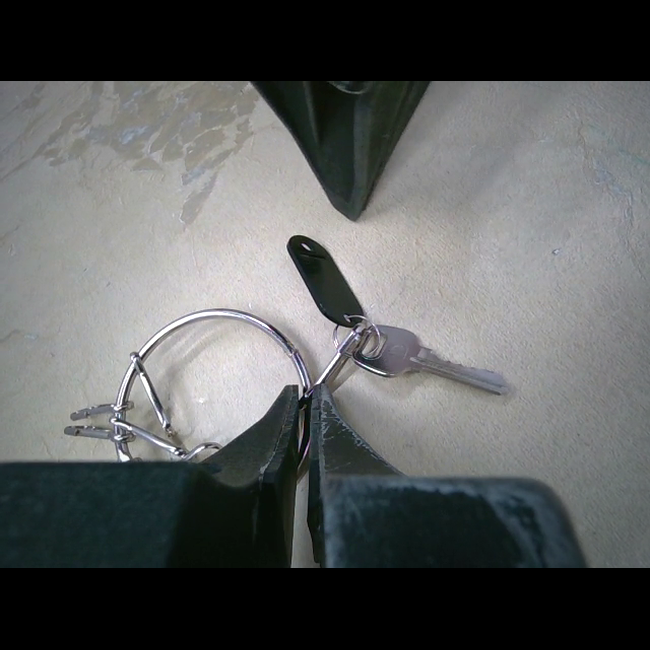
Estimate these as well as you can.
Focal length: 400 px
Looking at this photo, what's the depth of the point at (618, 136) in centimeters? 15.4 cm
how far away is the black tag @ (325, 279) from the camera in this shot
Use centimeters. 16.5 cm
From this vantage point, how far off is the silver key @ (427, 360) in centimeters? 14.4 cm
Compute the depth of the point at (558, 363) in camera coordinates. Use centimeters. 13.3 cm
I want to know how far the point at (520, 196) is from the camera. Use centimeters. 15.8 cm
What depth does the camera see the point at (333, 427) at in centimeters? 10.3 cm
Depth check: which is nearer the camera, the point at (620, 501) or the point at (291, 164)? The point at (620, 501)
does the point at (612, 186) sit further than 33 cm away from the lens Nope
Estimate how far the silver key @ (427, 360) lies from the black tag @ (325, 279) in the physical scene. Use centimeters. 5.4 cm
